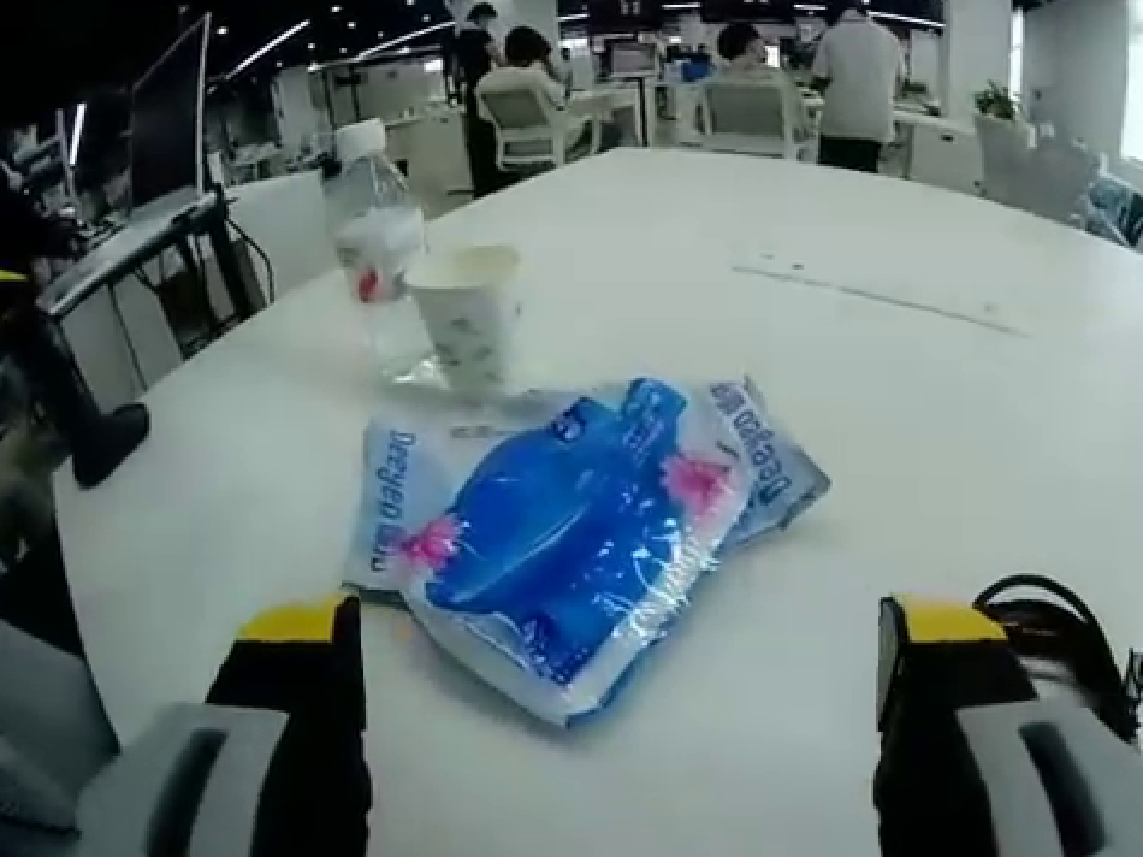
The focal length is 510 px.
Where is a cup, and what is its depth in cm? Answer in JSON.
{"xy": [460, 287], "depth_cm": 26.0}
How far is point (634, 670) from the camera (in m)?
0.158
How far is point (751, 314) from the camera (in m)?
0.390
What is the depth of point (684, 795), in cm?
12.7
